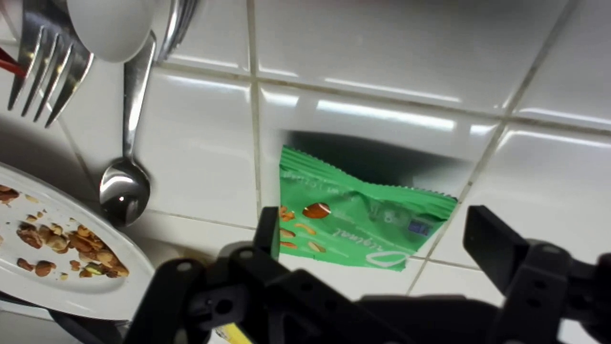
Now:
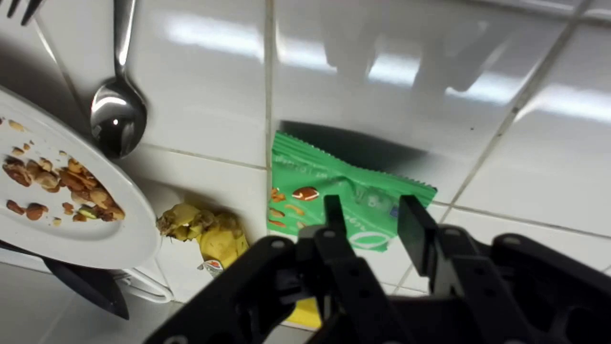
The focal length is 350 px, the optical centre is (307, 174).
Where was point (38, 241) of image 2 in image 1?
[45, 295]
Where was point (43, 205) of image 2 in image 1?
[52, 262]
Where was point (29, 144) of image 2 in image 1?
[42, 212]
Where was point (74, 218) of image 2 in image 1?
[81, 274]
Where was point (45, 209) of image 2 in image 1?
[53, 266]
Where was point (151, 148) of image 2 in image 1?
[154, 213]
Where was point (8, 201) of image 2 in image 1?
[19, 259]
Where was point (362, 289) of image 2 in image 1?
on the gripper
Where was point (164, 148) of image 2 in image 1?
[166, 213]
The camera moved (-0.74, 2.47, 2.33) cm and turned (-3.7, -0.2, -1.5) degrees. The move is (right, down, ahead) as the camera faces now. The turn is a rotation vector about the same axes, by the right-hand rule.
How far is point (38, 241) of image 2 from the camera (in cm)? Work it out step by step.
Match in image 1: (45, 295)
Lens distortion: small
Corrected for the turn = (45, 295) rotated by (3.7, 0.2, 1.5) degrees = (49, 263)
Shift in y = 263 - 241 = 22 px
Pixels from centre = 263 - 174 = 89 px
Depth = (focal length × move down - pixels from centre × move ahead) / shift = (350 × 2.47 - 89 × 2.33) / 22 = (864.5 - 207.37) / 22 = 657.13 / 22 = 29.9 cm
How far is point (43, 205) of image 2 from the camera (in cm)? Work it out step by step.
Match in image 1: (52, 262)
Lens distortion: small
Corrected for the turn = (52, 262) rotated by (3.7, 0.2, 1.5) degrees = (55, 232)
Shift in y = 232 - 205 = 27 px
Pixels from centre = 232 - 174 = 58 px
Depth = (focal length × move down - pixels from centre × move ahead) / shift = (350 × 2.47 - 58 × 2.33) / 27 = (864.5 - 135.14) / 27 = 729.36 / 27 = 27.0 cm
